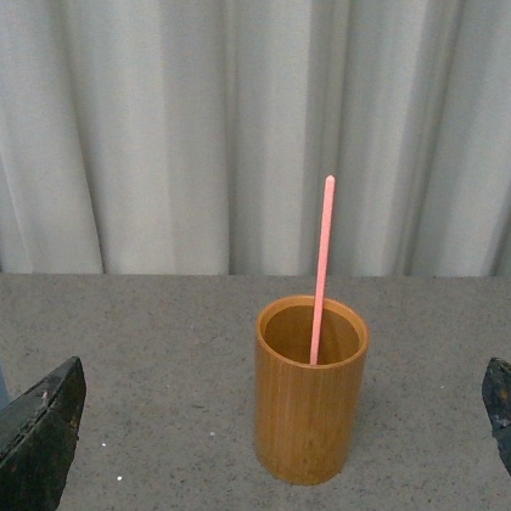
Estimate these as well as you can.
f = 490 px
How big is the sideways gap from the hand to the salmon-pink chopstick, and which way, in cm? Reply in plain English.
=> The lateral shift required before the jaws line up with the salmon-pink chopstick is 5.8 cm to the right.
In the direction the gripper is pointing, how far off is the salmon-pink chopstick, in cm? Reply in plain English.
=> Measured along the approach axis, the fingertips are short of the salmon-pink chopstick by 23.3 cm.
